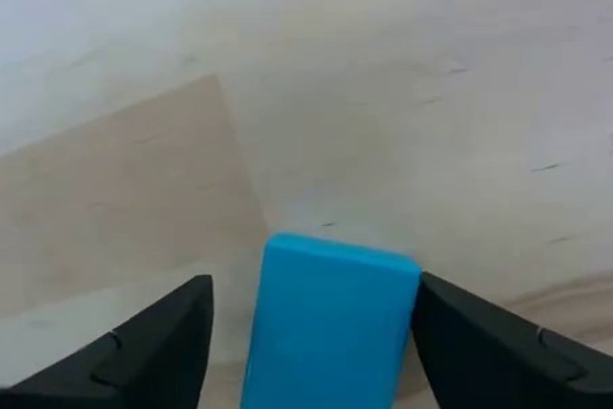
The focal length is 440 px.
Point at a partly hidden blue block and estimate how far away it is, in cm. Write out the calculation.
Position in the image: (325, 337)
Endpoints: (249, 349), (398, 372)
Span in the image = √((398 − 249)² + (372 − 349)²) = 151 px
Real span ≈ 3.4 cm
Depth = focal length × real span / span in the image = 440 × 3.4 / 151 = 9.9 cm
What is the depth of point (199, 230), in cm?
12.2
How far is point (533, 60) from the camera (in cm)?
10.3
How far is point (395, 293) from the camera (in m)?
0.098
